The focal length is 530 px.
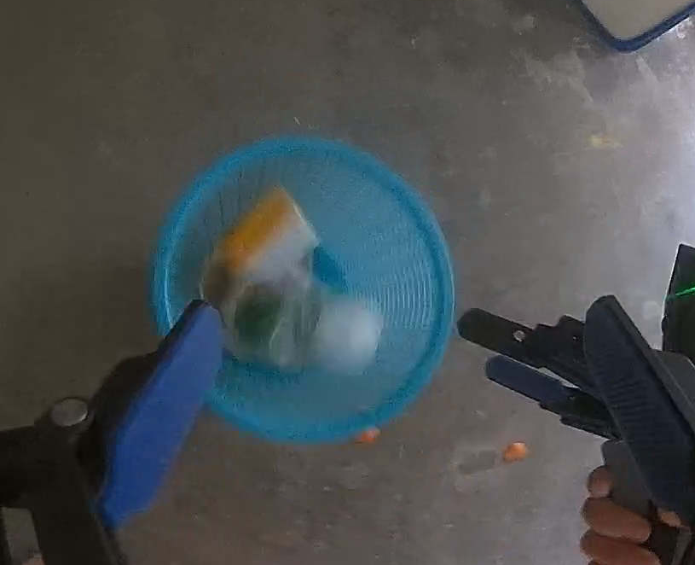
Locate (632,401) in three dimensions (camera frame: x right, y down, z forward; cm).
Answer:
(5.2, 2.5, 8.7)

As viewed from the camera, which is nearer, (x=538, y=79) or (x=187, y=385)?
(x=187, y=385)

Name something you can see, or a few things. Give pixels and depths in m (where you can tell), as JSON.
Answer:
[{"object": "yellow-orange wrapper", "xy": [265, 231], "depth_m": 0.433}, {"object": "white ball", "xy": [347, 338], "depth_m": 0.473}, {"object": "round blue mesh basket", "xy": [403, 223]}]

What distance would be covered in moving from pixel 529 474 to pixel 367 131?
1.840 ft

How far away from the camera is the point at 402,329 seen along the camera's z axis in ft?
1.627

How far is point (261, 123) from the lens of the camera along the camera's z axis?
67.0 centimetres

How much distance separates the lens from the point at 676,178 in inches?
37.74

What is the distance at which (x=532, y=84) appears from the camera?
2.789 ft

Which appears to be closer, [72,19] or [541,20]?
[72,19]

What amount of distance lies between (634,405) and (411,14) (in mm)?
844

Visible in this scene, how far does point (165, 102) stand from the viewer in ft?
2.061

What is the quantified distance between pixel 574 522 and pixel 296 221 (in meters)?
0.665

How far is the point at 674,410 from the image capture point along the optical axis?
0.074m

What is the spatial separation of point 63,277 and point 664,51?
136.1cm

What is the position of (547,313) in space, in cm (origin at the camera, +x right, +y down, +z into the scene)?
(30.6, 5.7, 77.4)

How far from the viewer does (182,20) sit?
650 mm

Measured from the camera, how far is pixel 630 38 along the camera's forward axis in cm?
93.5

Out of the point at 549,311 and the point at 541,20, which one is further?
the point at 541,20
